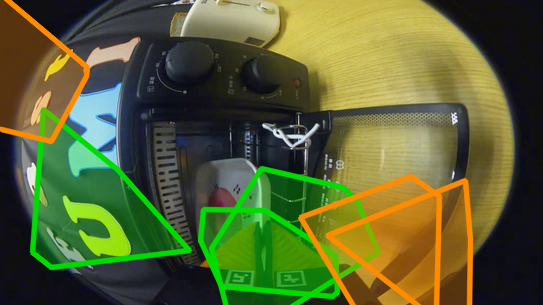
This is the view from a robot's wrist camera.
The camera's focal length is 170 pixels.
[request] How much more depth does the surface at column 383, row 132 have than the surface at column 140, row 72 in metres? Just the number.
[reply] 0.036
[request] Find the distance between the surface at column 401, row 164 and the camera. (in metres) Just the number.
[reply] 0.100
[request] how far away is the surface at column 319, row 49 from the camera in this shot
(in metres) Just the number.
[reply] 0.162
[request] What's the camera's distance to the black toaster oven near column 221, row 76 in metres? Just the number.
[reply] 0.112
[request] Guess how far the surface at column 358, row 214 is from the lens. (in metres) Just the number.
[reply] 0.128
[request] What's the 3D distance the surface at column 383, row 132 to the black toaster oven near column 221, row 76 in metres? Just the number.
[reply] 0.138
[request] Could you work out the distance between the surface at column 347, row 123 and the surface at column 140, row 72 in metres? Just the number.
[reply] 0.178
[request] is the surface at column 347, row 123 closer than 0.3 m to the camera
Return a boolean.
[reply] true
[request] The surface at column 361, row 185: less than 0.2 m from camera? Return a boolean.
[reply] true
